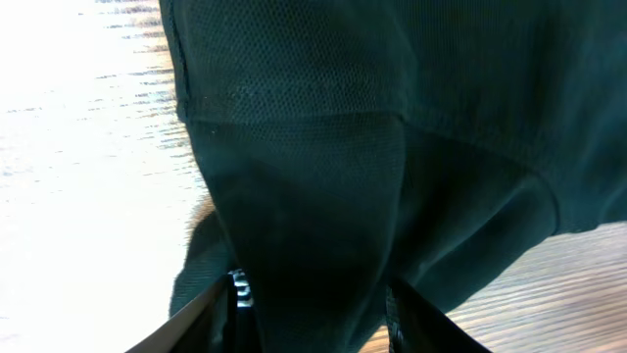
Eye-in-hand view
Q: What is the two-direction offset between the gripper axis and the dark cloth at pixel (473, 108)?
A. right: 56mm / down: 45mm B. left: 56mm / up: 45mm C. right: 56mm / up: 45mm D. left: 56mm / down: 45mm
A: C
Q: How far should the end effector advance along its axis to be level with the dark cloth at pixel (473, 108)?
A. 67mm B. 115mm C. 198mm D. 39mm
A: D
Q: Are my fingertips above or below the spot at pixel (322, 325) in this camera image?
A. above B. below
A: A
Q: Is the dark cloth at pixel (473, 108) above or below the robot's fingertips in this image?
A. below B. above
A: B
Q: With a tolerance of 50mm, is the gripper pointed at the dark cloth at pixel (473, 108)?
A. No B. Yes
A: A
